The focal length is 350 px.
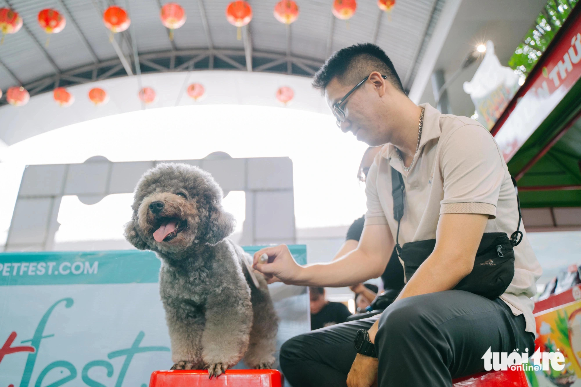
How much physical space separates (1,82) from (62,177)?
8.57 meters

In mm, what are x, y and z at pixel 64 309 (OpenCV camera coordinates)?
(-1059, 544, 1640)

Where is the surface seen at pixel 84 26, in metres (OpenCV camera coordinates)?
(-4.88, -3.98, 8.30)

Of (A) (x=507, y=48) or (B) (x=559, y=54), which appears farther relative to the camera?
(A) (x=507, y=48)

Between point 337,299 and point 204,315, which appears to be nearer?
point 204,315

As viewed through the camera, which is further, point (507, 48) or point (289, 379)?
point (507, 48)

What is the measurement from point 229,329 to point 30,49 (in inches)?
407

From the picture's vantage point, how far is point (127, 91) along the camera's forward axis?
9281 millimetres

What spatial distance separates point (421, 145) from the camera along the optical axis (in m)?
1.07

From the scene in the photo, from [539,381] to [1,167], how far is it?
13.0 ft

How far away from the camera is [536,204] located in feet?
15.6

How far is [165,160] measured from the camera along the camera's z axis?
273 centimetres

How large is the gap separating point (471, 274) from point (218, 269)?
0.77 m

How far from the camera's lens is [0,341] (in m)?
1.58

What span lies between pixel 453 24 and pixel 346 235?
498 centimetres

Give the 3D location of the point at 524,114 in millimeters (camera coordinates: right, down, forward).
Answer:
(1924, -648, 2875)

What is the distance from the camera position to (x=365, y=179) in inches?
81.1

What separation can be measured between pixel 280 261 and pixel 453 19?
18.3 ft

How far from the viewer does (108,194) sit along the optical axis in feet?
9.20

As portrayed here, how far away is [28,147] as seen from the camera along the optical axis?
8875 millimetres

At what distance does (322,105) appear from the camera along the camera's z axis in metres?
8.80

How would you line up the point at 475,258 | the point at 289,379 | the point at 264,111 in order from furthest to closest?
the point at 264,111
the point at 289,379
the point at 475,258

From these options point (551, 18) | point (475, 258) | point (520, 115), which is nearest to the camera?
point (475, 258)
